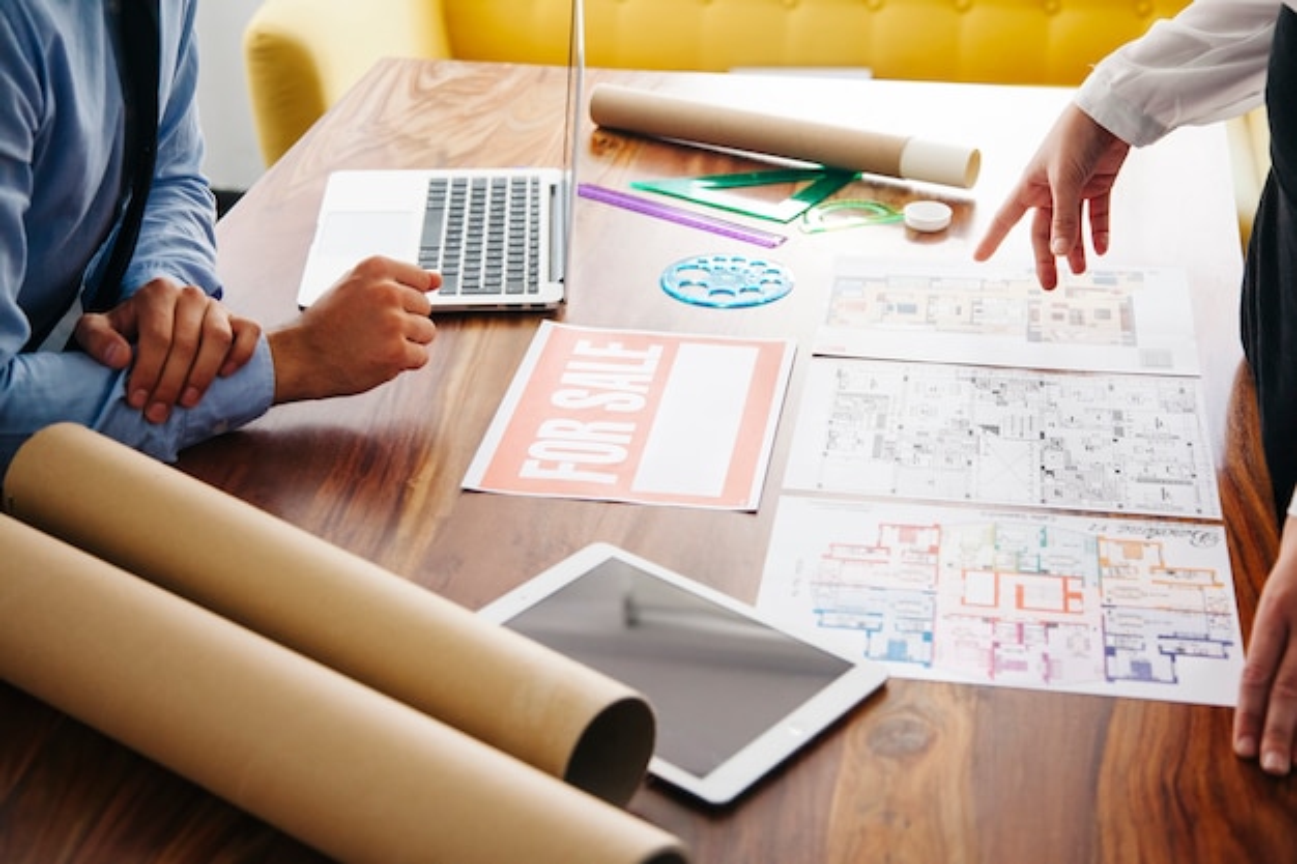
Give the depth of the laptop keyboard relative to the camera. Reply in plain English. Somewhere near 2.05 meters.
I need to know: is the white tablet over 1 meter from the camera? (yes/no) yes
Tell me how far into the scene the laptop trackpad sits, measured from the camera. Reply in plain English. Roughly 2.06 meters.
